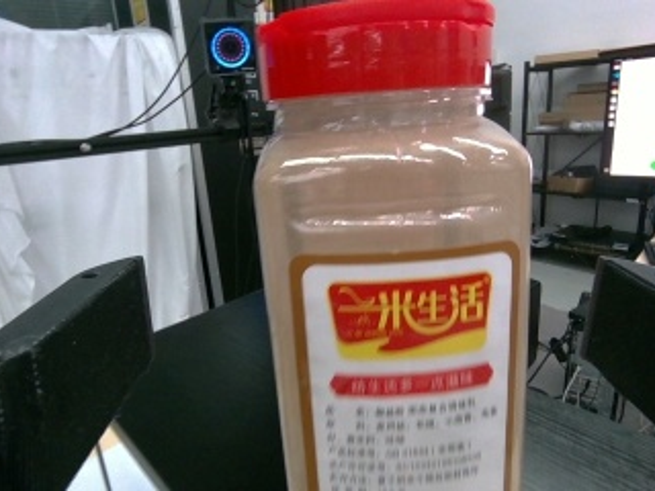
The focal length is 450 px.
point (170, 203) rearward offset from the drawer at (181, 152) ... no drawer in this image
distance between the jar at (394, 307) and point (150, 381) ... 27.8 centimetres
